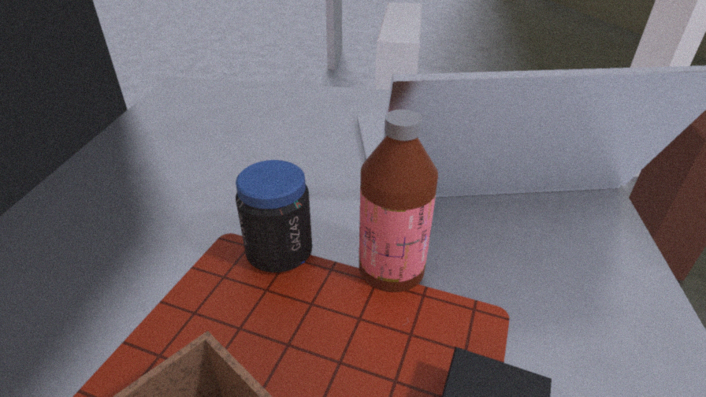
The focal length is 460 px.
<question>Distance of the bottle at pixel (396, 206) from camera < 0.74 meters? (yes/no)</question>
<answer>Yes.</answer>
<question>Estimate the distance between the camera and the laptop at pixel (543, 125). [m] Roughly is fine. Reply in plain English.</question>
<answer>Maybe 0.47 meters.</answer>
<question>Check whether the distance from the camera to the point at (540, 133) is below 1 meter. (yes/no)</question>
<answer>Yes.</answer>
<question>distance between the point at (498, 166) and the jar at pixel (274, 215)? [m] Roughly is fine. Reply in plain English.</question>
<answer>About 0.27 meters apart.</answer>
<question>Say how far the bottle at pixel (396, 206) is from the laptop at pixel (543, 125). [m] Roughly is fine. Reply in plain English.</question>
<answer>Estimated: 0.19 meters.</answer>
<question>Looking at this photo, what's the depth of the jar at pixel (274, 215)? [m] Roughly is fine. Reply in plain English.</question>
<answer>Somewhere near 0.42 meters.</answer>
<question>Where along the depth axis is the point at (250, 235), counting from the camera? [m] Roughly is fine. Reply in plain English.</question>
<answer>Its depth is about 0.44 meters.</answer>
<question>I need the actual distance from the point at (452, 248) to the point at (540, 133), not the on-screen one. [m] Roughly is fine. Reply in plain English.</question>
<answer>My estimate is 0.15 meters.</answer>
